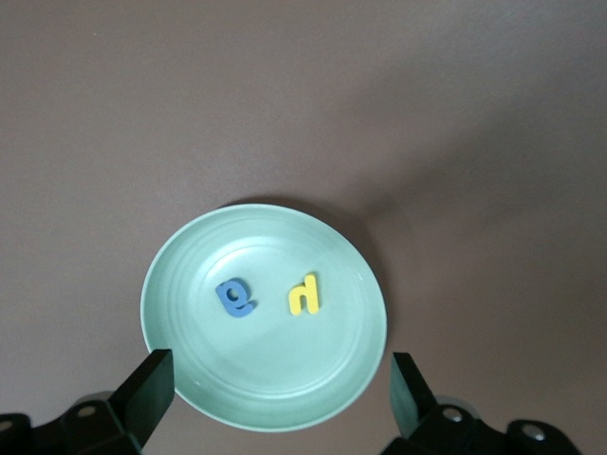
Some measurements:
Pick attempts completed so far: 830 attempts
Find the depth of the green plate seen at (275, 379). Reply in plain English.
=> Looking through the camera, the green plate seen at (275, 379) is about 32.6 cm away.
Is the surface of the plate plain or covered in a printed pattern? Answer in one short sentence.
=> The plate's surface is plain, with no printed pattern.
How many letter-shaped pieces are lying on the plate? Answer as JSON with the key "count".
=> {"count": 2}
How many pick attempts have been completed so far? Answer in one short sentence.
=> So far, 830 attempts have been completed.
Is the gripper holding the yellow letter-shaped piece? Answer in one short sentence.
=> No, the gripper is not holding the yellow piece.
Give me the range from the camera to the spot at pixel (519, 347). Reply in plain English.
=> The camera sees the spot at pixel (519, 347) at a depth of 30.7 cm.
